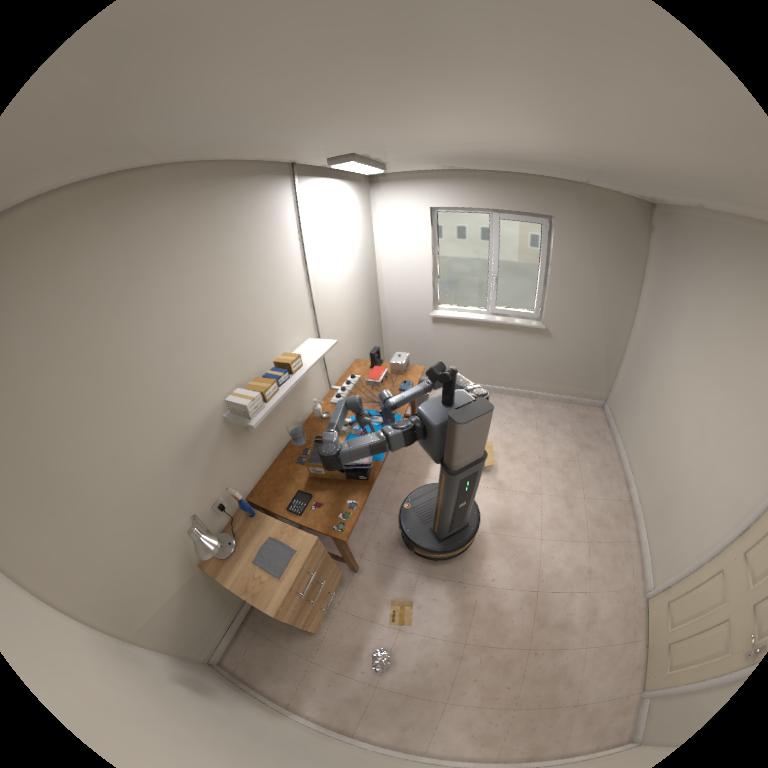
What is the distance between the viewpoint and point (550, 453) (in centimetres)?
245.7

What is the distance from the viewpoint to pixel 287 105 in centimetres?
55.8

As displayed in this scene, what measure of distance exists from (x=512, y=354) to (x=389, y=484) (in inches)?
77.96

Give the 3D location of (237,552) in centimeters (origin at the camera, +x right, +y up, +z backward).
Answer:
(-78.3, -90.0, -117.9)

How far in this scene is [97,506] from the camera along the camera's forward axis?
2.009ft

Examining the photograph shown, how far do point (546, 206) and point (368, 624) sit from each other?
12.211 ft

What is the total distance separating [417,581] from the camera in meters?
1.65

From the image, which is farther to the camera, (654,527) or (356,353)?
(356,353)

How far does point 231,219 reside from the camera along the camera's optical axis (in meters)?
1.11

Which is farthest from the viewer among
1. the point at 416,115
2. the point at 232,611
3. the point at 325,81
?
the point at 232,611

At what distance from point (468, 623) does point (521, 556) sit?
653mm

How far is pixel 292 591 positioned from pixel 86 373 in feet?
4.25

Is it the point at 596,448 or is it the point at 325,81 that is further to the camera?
the point at 596,448

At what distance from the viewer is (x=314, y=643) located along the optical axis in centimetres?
126.9

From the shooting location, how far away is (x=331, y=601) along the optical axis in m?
1.51

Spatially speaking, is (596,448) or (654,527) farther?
(596,448)

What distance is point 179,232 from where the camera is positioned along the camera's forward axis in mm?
865

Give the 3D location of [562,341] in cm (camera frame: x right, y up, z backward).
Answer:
(198.7, 47.3, -268.5)

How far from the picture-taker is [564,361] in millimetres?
2797

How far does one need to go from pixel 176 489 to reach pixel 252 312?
3.323ft

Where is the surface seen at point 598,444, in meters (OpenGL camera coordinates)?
(2.353, -0.664, -2.424)

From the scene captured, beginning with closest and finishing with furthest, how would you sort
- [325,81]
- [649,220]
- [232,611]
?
[325,81] < [232,611] < [649,220]

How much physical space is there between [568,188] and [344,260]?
2.27 m
